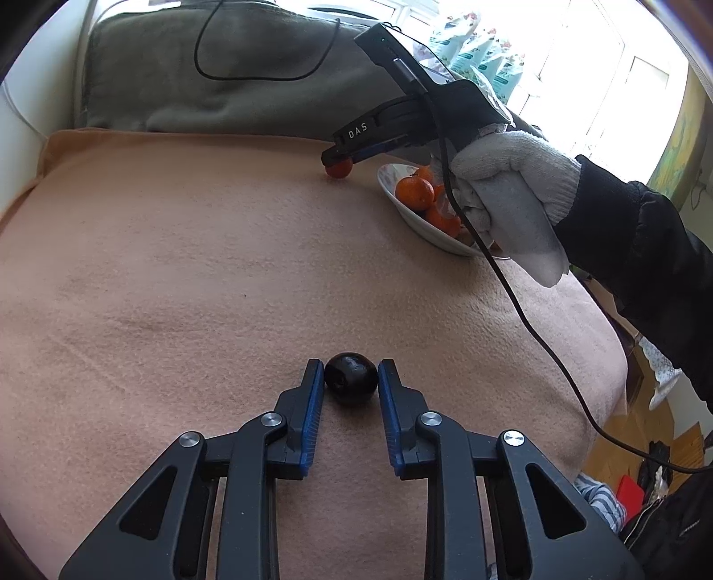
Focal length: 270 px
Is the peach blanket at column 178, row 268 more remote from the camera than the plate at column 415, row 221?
no
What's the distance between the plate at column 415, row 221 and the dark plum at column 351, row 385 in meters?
0.169 meters
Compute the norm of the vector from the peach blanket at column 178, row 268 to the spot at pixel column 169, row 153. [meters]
0.195 meters
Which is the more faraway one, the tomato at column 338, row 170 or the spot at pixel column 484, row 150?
the tomato at column 338, row 170
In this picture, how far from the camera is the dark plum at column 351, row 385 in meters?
0.116 meters
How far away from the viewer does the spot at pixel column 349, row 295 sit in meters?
0.174 meters
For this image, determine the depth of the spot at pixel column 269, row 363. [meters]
0.125 meters
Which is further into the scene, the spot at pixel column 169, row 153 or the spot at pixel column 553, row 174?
the spot at pixel column 169, row 153
